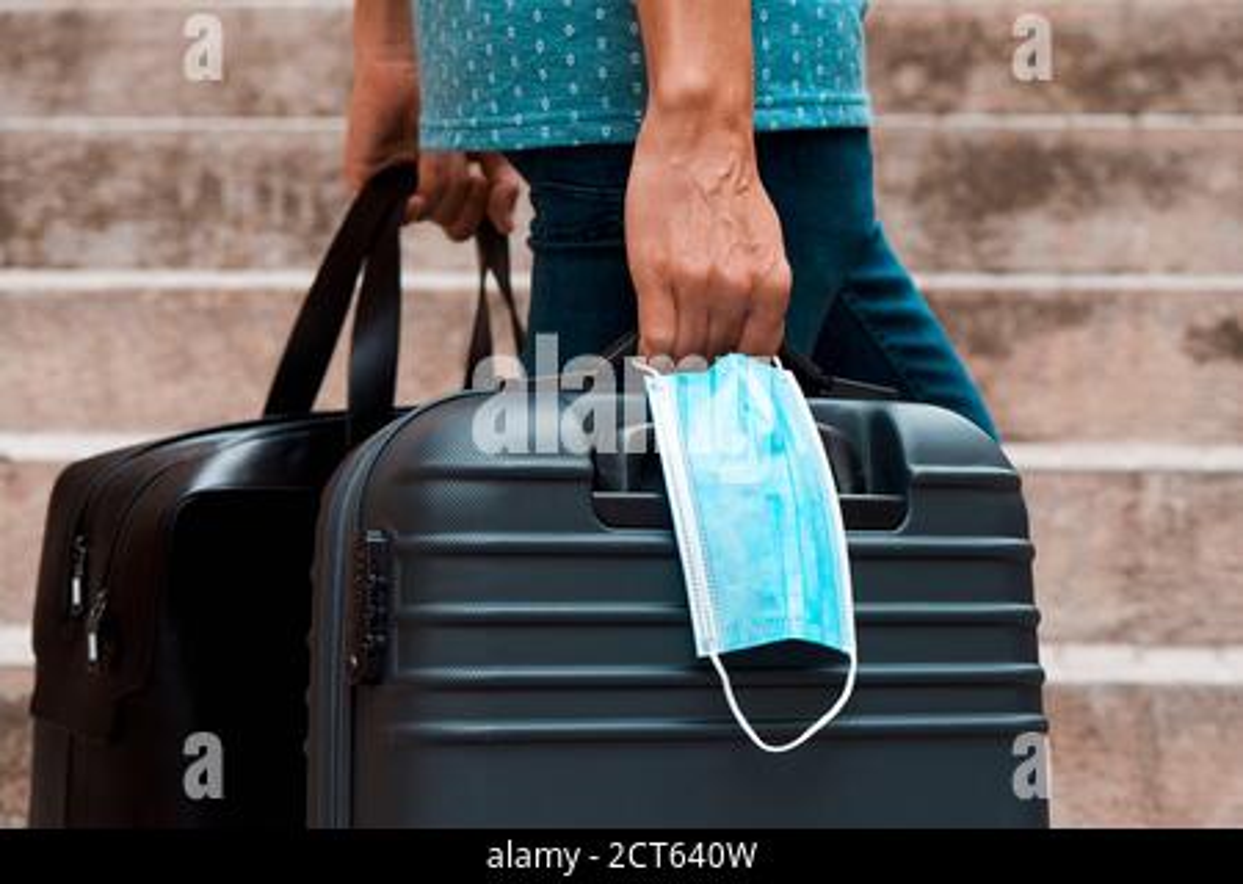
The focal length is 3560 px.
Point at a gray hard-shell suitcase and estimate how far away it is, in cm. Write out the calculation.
Position in the image: (598, 639)
Edges: (316, 622), (1034, 645)
Size in pixels = √((1034 − 316)² + (645 − 622)²) = 718 px
True size ≈ 41.8 cm
Distance from the camera = focal length × true size ÷ size in pixels = 3560 × 41.8 ÷ 718 = 207.3 cm
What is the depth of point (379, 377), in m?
2.416
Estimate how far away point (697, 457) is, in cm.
207.9
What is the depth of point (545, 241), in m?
2.250
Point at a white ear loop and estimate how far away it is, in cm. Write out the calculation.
Position in the image: (805, 733)
Edges: (730, 711), (849, 700)
Size in pixels = √((849 − 730)² + (711 − 700)²) = 120 px
True size ≈ 7.0 cm
Distance from the camera = focal length × true size ÷ size in pixels = 3560 × 7.0 ÷ 120 = 207.7 cm
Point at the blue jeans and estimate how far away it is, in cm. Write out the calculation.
Position in the image: (818, 252)
Edges: (537, 214), (940, 324)
Size in pixels = √((940 − 537)² + (324 − 214)²) = 418 px
True size ≈ 26.2 cm
Distance from the camera = focal length × true size ÷ size in pixels = 3560 × 26.2 ÷ 418 = 223.1 cm
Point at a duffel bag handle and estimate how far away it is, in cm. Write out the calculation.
Position in the image: (374, 308)
Edges: (296, 412), (484, 222)
Size in pixels = √((484 − 296)² + (412 − 222)²) = 267 px
True size ≈ 18.9 cm
Distance from the camera = focal length × true size ÷ size in pixels = 3560 × 18.9 ÷ 267 = 252.0 cm
